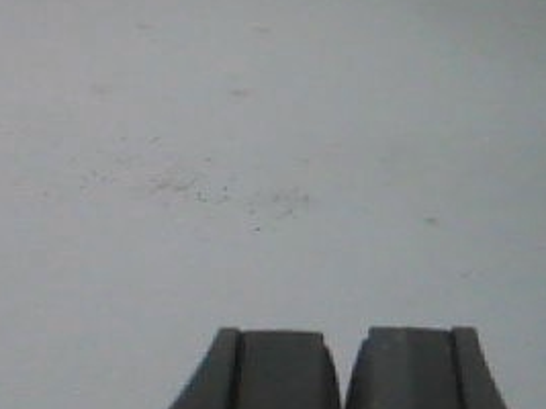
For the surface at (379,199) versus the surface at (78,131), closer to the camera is the surface at (379,199).
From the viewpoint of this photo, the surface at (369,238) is 1.87 m away.
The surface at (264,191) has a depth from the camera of 2.04 m.
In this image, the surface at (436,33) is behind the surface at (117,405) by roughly 1.31 m.
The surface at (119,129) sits 2.31 m from the camera.
